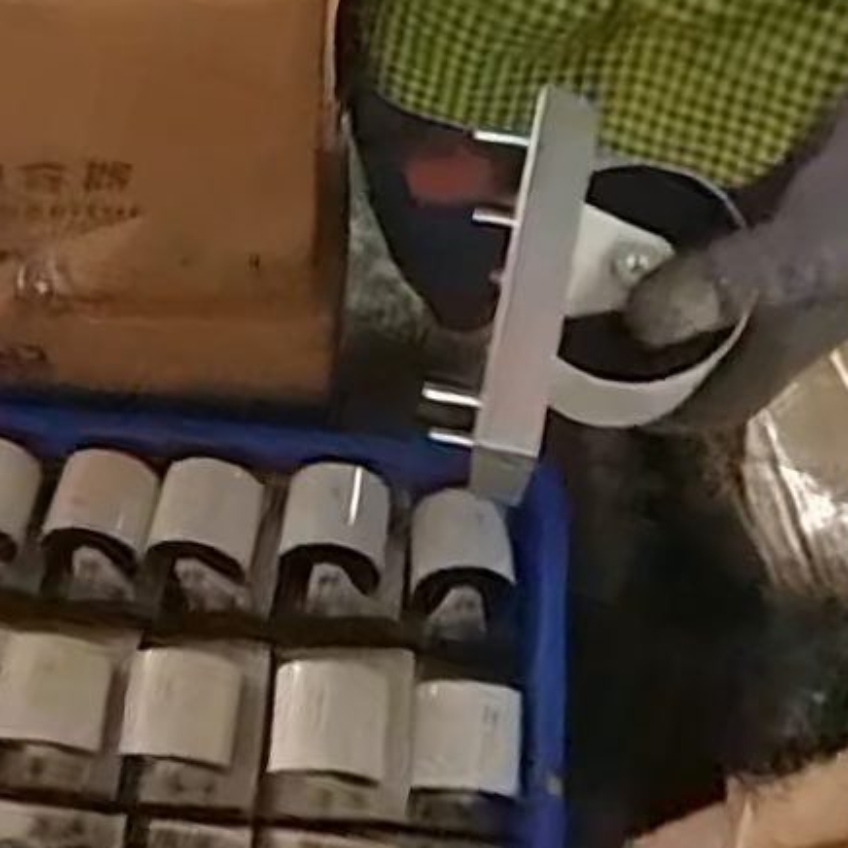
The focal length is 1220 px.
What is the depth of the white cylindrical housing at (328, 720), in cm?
83.7
